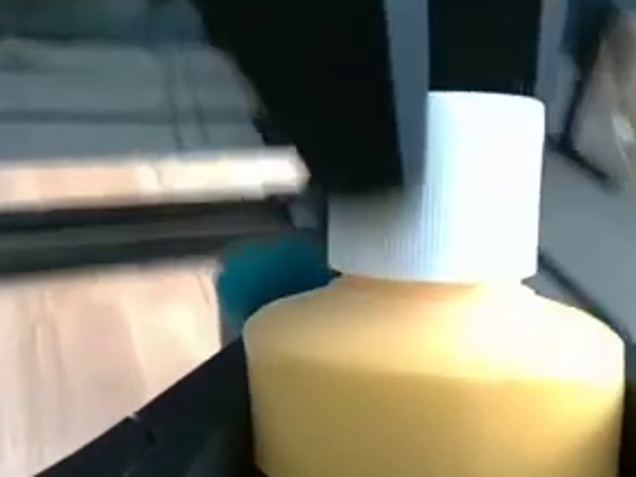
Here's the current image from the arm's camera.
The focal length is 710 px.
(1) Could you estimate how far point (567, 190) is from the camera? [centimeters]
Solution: Approx. 288.7 cm.
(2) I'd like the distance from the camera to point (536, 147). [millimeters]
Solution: Approx. 83 mm.
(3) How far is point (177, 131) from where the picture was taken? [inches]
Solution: Approx. 108.0 in.
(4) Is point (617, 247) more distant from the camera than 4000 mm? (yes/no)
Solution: No.
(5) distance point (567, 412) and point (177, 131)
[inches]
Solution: Approx. 108.7 in.
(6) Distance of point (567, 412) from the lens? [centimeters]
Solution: Approx. 7.3 cm.
